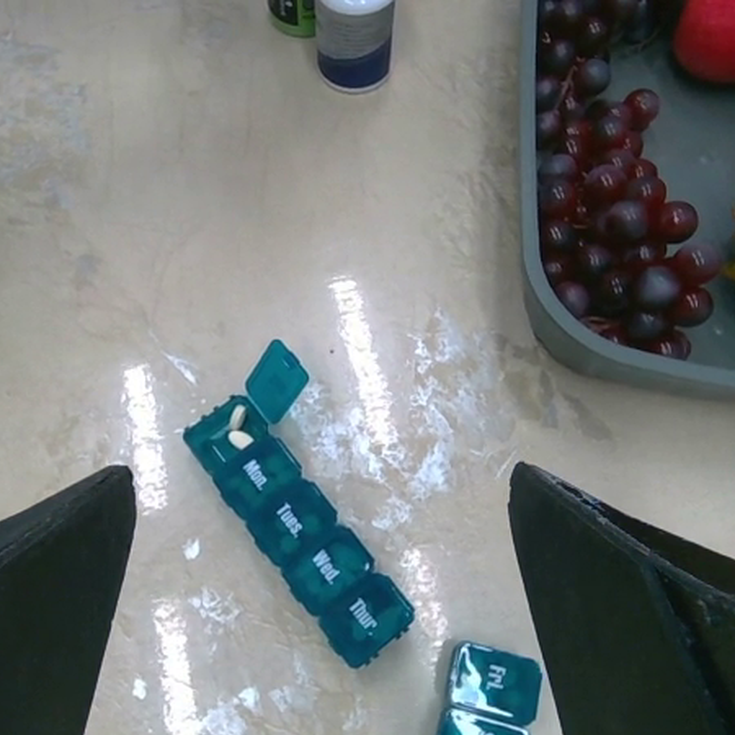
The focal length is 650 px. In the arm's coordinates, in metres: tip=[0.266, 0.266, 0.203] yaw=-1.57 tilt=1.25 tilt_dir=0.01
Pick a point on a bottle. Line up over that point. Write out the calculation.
Bottle: pixel (355, 28)
Spot straight below the gripper: (329, 565)
Error right in the image ≈ 0.016 m
Error up in the image ≈ 0.302 m
Image right, in the arm's axes = (cos(yaw), sin(yaw)) = (cos(-1.57), sin(-1.57)) = (0.001, -1.000)
Image up, in the arm's axes = (-sin(yaw), cos(yaw)) = (1.000, 0.001)
Move = error right × image right + error up × image up = 0.016 × (0.001, -1.000) + 0.302 × (1.000, 0.001) = (0.302, -0.016) m
New position = tip + move = (0.266, 0.266) + (0.302, -0.016) = (0.568, 0.250) m
Distance to move = √(0.302² + (-0.016)²) = 0.302 m
Lined up to begin with (within 0.02 m)? 0.302 ≥ 0.02, so no
